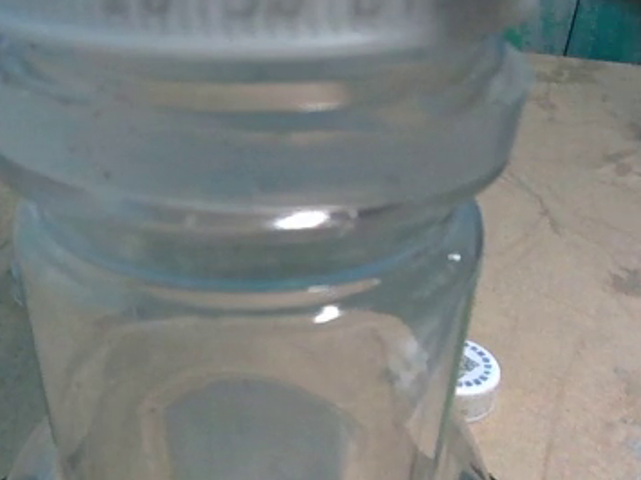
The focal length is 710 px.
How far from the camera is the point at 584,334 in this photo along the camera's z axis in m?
0.276

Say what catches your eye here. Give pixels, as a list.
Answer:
- clear bottle (246, 428)

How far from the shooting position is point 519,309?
0.938ft

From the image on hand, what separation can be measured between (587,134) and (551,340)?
0.219 meters

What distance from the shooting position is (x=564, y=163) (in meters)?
0.410

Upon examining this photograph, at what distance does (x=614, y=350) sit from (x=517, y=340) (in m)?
0.035

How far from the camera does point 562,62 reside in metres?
0.579

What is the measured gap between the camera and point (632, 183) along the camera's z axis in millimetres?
395

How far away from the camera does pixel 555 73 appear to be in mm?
550

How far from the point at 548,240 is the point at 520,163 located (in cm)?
8.4

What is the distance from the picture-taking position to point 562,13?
24.88 inches

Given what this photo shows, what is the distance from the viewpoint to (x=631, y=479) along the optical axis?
216 mm

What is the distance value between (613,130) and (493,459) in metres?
0.303

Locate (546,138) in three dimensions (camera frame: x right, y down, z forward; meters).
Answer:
(0.133, -0.061, 0.440)

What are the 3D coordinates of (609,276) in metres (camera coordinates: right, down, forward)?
(0.121, 0.016, 0.311)
